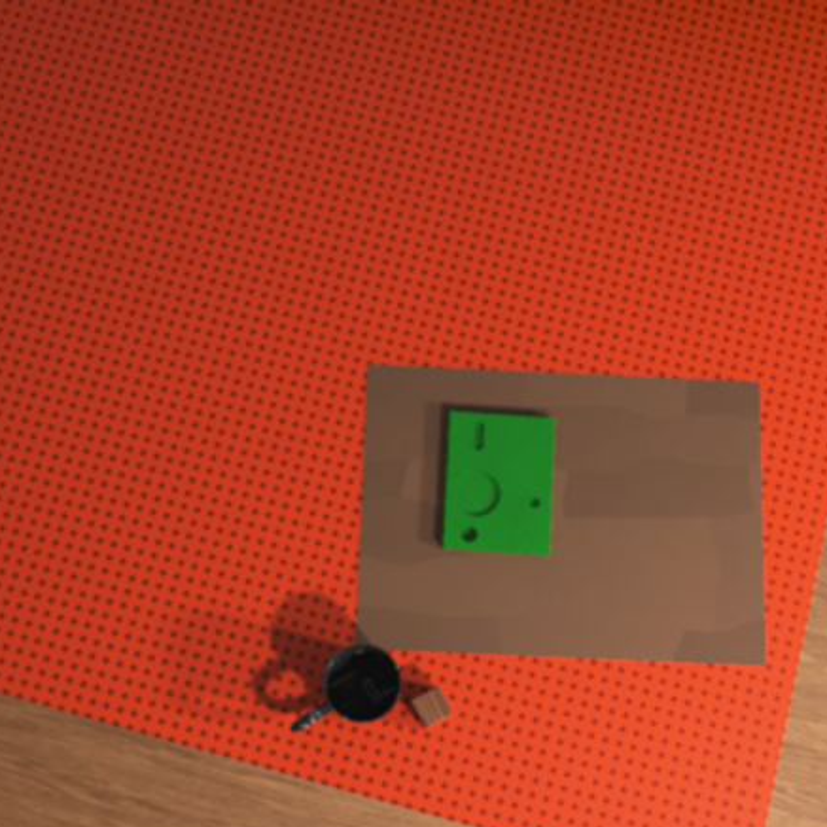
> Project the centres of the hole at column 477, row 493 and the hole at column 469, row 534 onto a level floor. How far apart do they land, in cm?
4.1 centimetres
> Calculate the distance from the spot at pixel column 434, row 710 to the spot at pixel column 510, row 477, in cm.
23.5 centimetres
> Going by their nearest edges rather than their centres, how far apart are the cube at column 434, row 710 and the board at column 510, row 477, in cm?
13.1 centimetres
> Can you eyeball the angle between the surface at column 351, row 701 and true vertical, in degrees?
90°
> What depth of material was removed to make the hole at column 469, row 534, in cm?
0.8 centimetres
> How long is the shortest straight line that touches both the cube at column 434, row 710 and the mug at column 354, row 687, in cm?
1.2 centimetres
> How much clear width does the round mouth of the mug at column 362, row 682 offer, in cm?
6.8 centimetres
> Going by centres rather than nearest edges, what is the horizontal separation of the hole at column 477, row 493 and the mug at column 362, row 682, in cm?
21.4 centimetres
